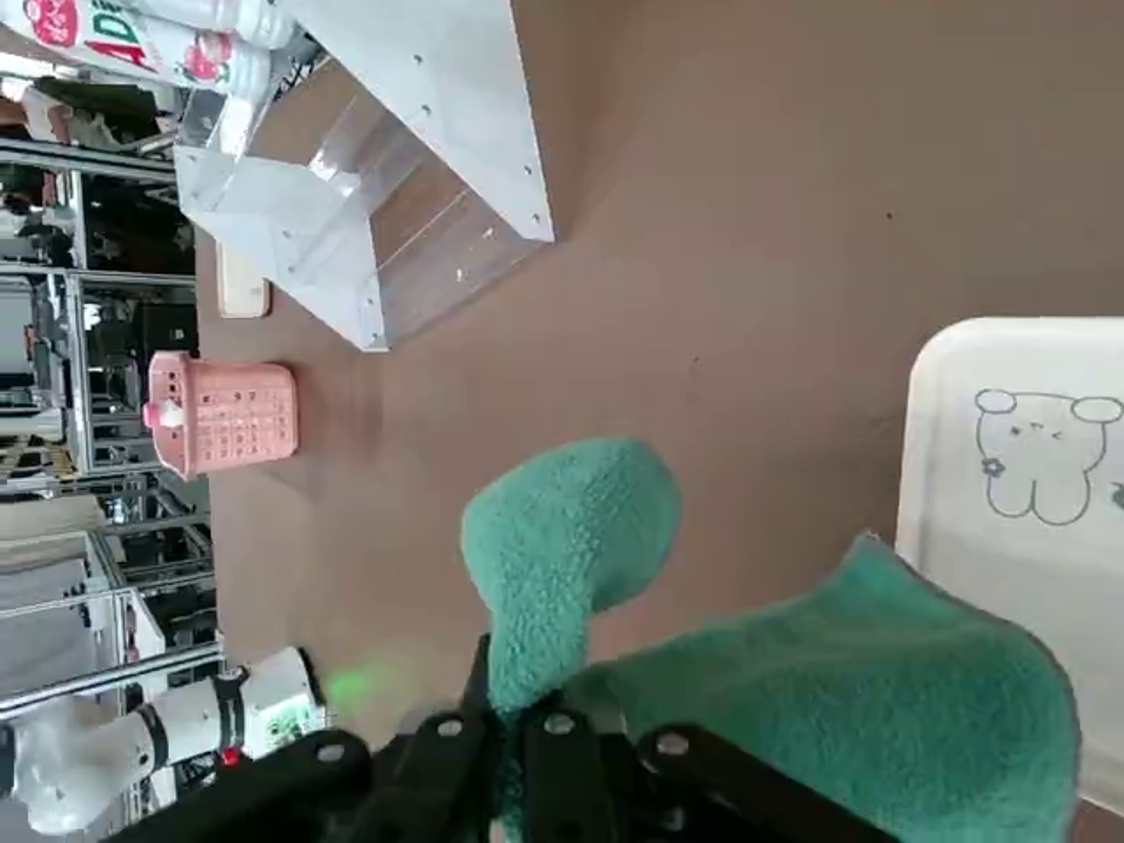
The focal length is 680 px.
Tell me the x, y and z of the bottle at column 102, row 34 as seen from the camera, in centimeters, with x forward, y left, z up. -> (49.9, 34.1, 28.8)
